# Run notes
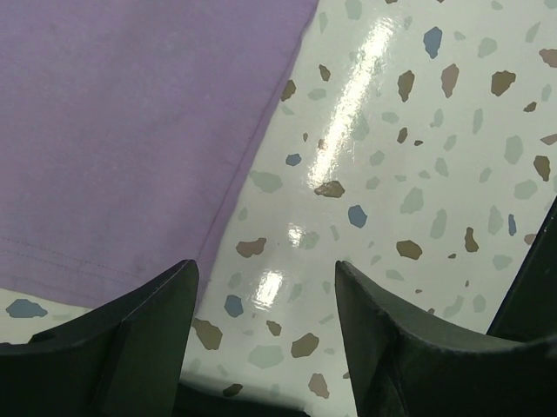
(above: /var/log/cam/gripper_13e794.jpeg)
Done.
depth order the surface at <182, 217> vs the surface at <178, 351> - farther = The surface at <182, 217>
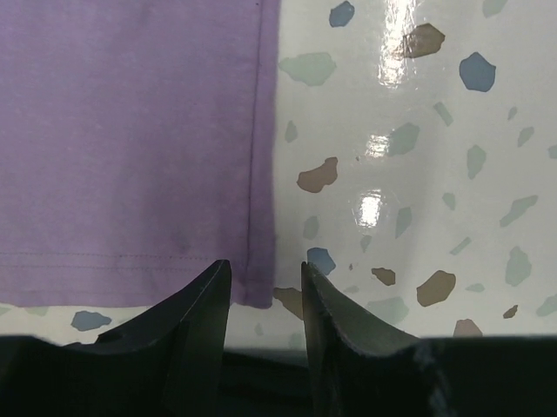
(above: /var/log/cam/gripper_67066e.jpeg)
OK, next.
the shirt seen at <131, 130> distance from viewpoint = 0.140 m
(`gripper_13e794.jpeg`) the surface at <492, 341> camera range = 0.067 m
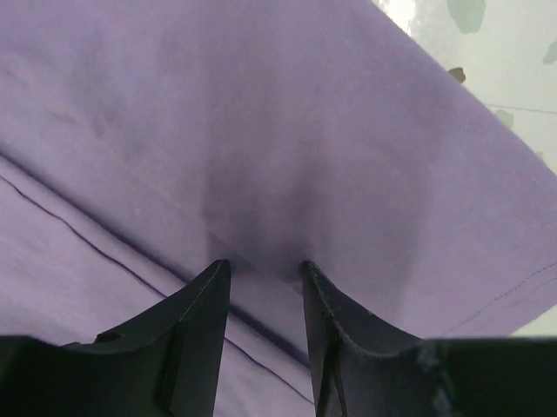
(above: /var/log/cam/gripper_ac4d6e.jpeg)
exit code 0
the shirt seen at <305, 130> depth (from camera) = 0.132 m
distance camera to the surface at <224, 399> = 0.178 m
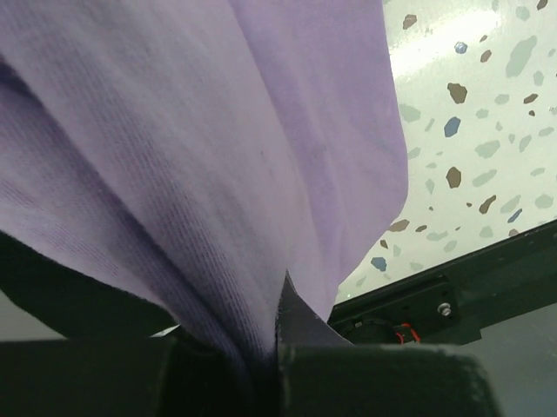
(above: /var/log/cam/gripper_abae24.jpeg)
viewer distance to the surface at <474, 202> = 0.299 m
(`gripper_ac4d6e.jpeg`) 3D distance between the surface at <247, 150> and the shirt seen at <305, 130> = 0.024 m
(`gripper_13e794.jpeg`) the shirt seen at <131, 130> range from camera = 0.195 m
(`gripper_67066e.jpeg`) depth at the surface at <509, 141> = 0.138 m
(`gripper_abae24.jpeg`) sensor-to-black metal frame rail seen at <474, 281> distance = 0.344 m
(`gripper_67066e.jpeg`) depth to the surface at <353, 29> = 0.125 m
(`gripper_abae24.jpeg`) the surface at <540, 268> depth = 0.339 m
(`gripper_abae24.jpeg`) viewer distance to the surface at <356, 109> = 0.237 m
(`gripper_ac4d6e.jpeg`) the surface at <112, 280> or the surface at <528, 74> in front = The surface at <528, 74>
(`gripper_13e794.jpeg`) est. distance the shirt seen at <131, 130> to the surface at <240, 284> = 0.115 m
